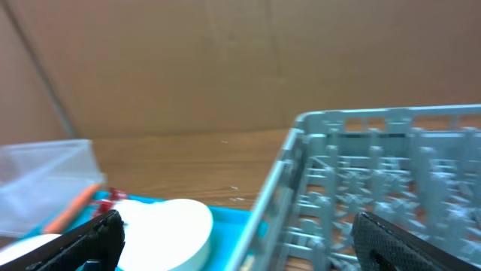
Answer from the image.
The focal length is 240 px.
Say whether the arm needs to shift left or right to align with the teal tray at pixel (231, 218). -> The teal tray at pixel (231, 218)? left.
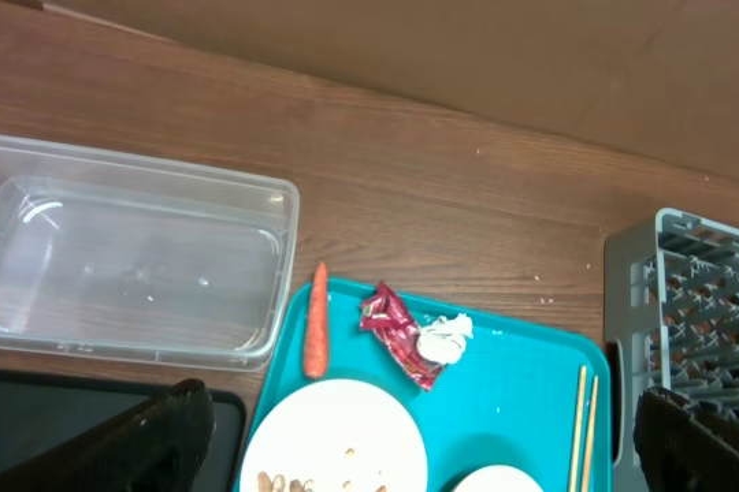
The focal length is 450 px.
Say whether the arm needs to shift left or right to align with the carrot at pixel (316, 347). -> The carrot at pixel (316, 347)? left.
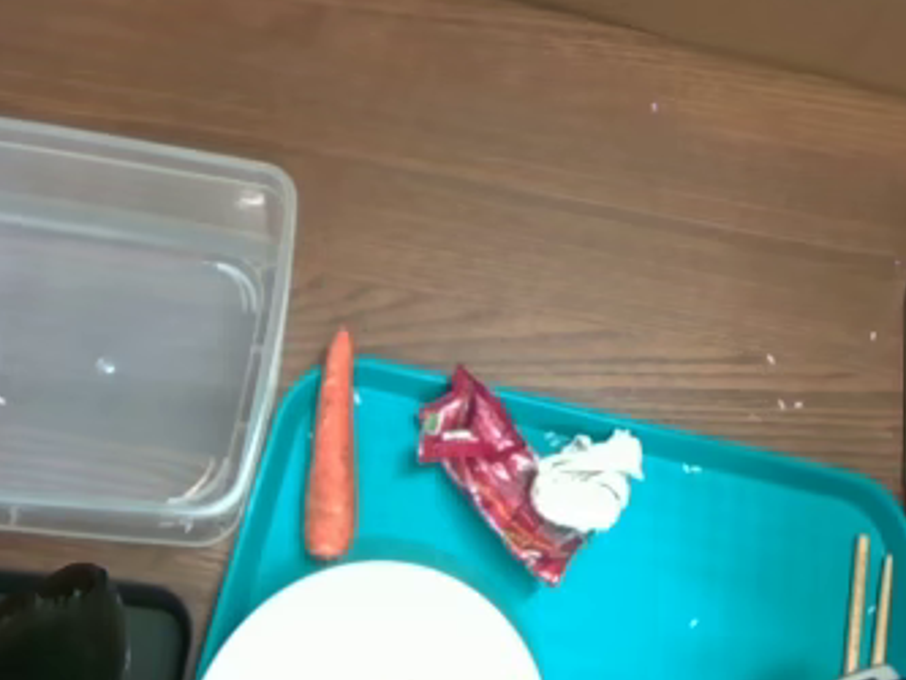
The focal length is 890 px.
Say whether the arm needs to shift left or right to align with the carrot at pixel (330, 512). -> The carrot at pixel (330, 512)? left.
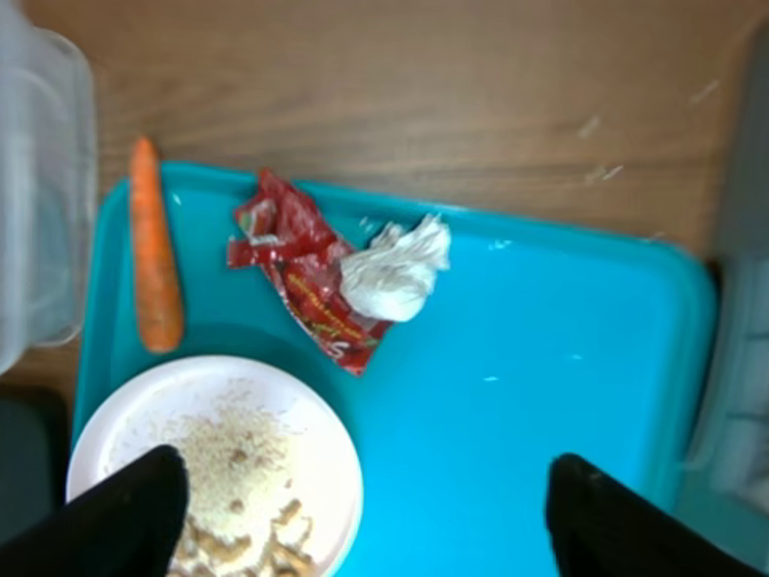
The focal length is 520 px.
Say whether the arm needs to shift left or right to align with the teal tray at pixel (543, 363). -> The teal tray at pixel (543, 363)? right.
